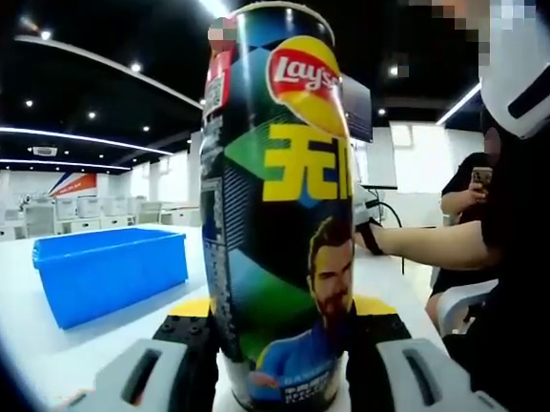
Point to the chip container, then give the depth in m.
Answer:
(280, 208), 0.057 m

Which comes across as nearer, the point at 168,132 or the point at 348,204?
the point at 348,204

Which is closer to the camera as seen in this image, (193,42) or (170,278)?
(170,278)

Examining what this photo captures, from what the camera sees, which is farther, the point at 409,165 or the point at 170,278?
the point at 409,165

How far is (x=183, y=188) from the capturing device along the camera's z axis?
16.781ft

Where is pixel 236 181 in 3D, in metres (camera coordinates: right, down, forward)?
(-0.011, -0.007, 0.059)

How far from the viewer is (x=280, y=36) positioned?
0.055m

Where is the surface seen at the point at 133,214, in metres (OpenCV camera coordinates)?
(-1.850, 0.114, 2.169)

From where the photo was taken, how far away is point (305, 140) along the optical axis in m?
0.058

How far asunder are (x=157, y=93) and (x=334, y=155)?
13.170ft

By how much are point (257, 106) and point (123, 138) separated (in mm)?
6065

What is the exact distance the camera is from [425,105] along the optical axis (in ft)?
9.593

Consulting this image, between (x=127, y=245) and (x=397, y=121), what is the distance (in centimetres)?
537.0

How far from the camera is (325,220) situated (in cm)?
6.1

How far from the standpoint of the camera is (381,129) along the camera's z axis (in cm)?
416.6

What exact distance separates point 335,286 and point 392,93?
432.1cm

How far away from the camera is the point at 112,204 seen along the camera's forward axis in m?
1.871

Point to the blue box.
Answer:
(109,271)

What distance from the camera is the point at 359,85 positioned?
97.5 cm
